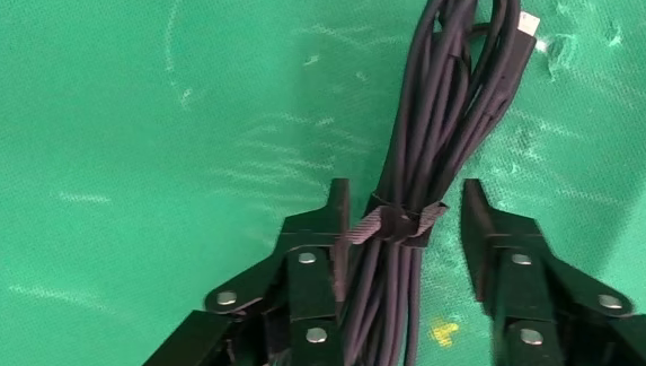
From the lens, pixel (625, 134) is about 162mm away.
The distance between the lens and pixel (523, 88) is 164mm.
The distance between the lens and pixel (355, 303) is 163mm.
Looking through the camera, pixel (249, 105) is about 179mm away.
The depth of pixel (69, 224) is 195mm.
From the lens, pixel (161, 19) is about 178mm away.
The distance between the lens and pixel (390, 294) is 160mm.
